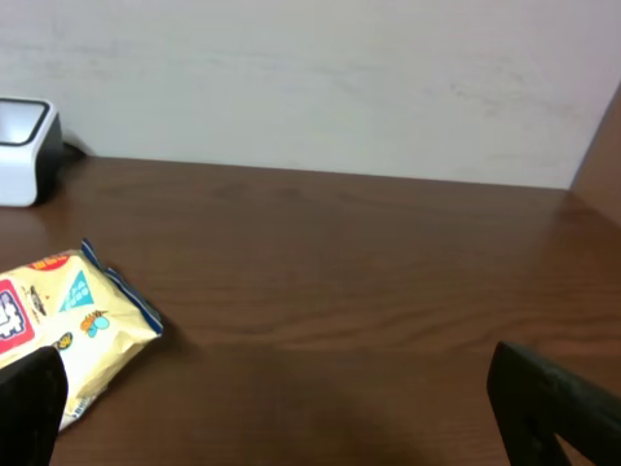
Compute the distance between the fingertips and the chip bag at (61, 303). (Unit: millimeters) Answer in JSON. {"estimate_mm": 220}
